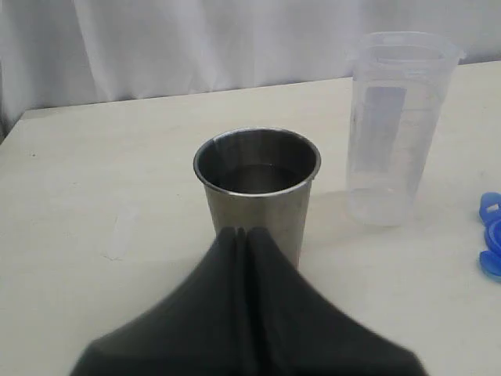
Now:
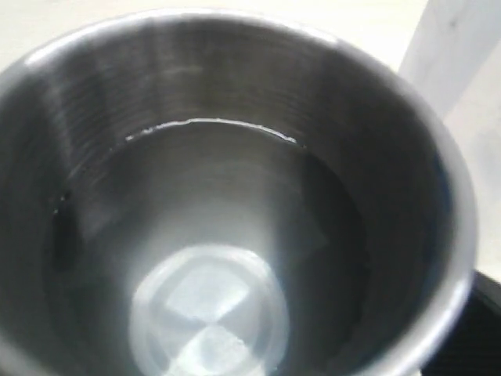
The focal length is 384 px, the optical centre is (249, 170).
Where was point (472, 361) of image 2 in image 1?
on the gripper
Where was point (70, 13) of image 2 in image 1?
[187, 131]
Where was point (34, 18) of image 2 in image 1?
[168, 135]
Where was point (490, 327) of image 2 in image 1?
on the gripper
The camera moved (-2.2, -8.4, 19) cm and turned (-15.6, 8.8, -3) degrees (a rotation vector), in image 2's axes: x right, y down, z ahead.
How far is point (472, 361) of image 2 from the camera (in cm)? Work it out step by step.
In image 1: it moves with the camera, so can't triangulate
Estimated depth ≈ 7.9 cm
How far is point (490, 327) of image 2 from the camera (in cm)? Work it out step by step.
In image 1: it moves with the camera, so can't triangulate
Estimated depth ≈ 7.4 cm
